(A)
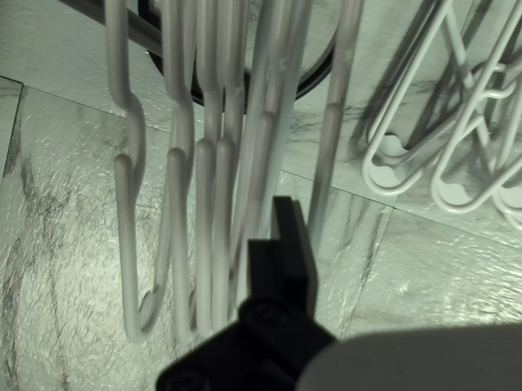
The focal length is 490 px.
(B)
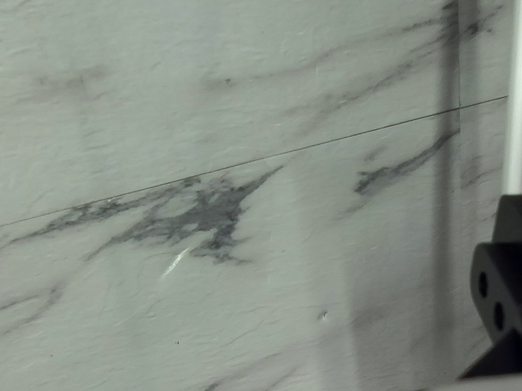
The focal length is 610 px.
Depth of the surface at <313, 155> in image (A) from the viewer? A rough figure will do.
It's about 38 cm away.
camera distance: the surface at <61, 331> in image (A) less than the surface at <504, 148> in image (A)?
no
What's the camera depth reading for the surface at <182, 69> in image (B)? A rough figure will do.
Roughly 28 cm from the viewpoint.
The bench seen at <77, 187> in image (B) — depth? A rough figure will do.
About 28 cm.
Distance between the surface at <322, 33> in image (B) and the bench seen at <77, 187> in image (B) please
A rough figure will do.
About 14 cm, straight-line.
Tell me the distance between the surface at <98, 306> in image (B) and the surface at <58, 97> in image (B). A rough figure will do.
About 10 cm, straight-line.
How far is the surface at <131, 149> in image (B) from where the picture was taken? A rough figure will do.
It's 29 cm away.
